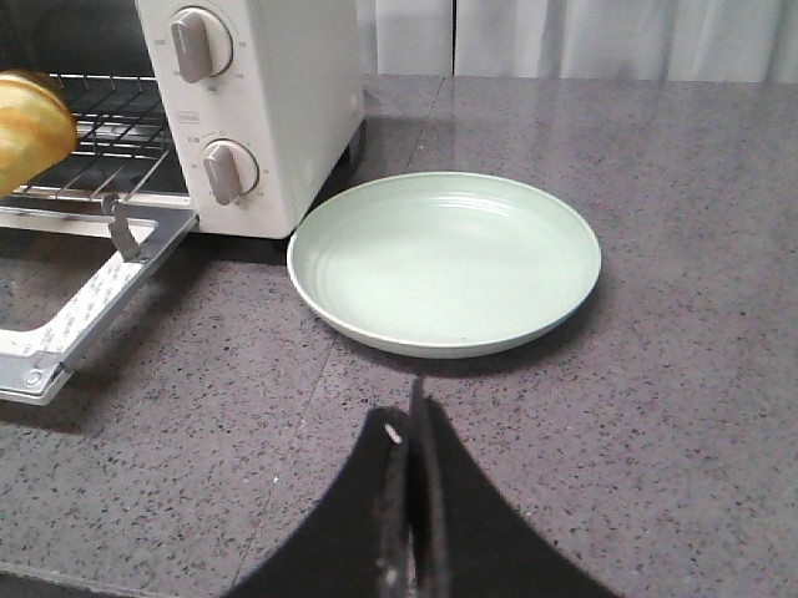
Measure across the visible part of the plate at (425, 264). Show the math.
Real span ≈ 18.7 cm
Opposite edges: (288, 265), (600, 265)
Span in the image = 600 - 288 = 312 px
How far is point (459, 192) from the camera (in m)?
0.464
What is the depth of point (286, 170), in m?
0.379
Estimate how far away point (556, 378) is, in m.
0.331
